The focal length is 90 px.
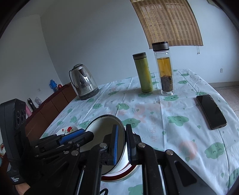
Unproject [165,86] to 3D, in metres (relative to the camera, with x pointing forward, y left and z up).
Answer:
(0.350, -0.188, 0.069)

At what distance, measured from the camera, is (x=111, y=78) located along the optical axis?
195.2 centimetres

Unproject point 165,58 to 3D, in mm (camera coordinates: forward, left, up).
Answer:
(282, -167, 168)

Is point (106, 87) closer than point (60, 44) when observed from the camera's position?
Yes

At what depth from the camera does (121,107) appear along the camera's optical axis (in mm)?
387

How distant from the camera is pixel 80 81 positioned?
0.582 metres

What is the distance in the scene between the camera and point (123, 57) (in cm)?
161.0

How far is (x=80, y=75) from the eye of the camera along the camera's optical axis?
1.835ft

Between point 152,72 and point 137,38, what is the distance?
69.9 centimetres

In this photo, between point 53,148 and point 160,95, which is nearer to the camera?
point 53,148

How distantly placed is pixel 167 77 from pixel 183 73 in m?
0.295

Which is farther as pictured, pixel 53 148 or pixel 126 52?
pixel 126 52

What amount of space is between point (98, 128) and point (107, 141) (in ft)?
0.243

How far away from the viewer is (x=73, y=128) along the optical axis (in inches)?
11.93

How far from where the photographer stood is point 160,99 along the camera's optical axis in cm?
35.0

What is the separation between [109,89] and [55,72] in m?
2.637

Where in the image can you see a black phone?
(210,111)

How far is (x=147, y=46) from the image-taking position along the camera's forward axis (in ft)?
4.529
